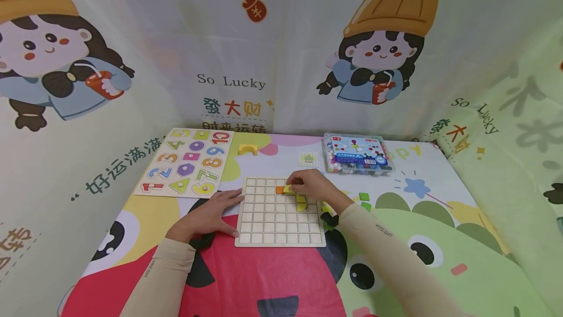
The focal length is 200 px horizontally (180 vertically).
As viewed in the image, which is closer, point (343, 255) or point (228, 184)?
point (343, 255)

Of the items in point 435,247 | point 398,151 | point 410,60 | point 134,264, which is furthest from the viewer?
point 398,151

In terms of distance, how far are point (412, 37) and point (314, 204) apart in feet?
1.781

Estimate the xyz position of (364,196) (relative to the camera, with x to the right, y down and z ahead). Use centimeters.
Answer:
(24.1, 12.4, 59.3)

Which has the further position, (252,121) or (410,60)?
(252,121)

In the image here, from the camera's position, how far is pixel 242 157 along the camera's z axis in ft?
2.189

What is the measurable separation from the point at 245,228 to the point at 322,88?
1.682 ft

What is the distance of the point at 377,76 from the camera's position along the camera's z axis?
599 millimetres

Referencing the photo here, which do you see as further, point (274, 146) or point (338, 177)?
point (274, 146)

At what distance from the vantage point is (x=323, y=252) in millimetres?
488

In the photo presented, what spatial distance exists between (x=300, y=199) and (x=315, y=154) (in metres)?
0.201

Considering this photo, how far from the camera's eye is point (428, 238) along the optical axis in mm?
519

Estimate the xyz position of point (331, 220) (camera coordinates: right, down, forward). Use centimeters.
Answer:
(11.6, 16.4, 48.2)

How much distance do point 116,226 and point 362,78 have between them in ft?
2.633

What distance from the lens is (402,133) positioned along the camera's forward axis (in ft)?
2.564

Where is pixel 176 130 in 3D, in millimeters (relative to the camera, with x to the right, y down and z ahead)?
(-375, -107, 720)

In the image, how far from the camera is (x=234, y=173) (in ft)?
2.056

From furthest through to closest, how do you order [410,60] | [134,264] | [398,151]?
[398,151]
[410,60]
[134,264]

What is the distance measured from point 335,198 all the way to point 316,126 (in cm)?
40.2

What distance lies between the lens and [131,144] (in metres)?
0.722

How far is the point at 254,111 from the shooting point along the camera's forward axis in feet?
2.390

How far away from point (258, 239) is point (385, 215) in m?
0.351

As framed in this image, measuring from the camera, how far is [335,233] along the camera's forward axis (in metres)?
0.519
